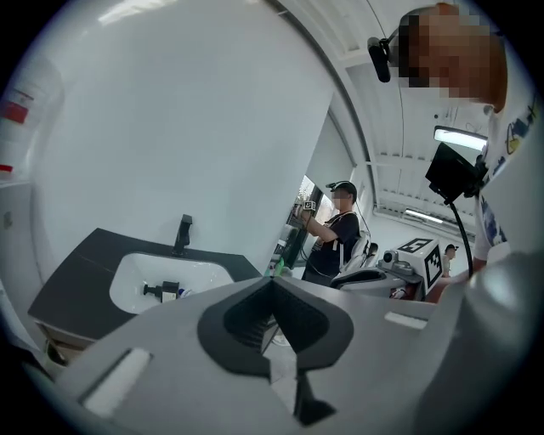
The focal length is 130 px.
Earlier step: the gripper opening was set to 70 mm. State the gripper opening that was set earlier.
70 mm
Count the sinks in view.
One sink
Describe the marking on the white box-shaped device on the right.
Black-and-white square marker patterns
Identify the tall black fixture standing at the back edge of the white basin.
It is a black faucet.
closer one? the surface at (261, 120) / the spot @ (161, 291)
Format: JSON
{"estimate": "spot @ (161, 291)"}
